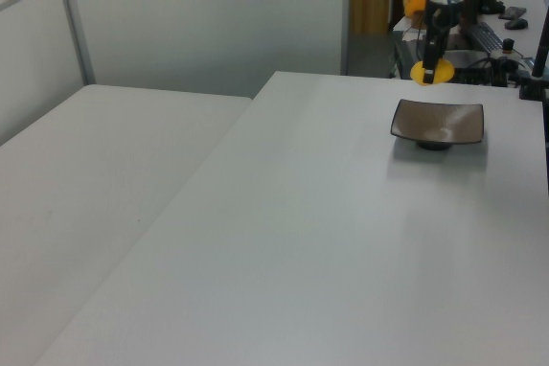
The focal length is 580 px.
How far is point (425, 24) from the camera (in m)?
1.24
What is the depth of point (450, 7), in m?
1.20
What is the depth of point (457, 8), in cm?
119.5
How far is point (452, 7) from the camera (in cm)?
119.7
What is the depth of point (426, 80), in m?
1.29
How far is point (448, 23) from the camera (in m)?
1.21
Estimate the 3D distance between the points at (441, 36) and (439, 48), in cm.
2.8
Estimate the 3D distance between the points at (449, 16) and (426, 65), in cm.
10.5
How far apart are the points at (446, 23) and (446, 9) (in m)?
0.03
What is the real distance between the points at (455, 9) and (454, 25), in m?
0.04
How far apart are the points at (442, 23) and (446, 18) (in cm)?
1.2
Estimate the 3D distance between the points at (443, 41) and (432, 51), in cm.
4.7
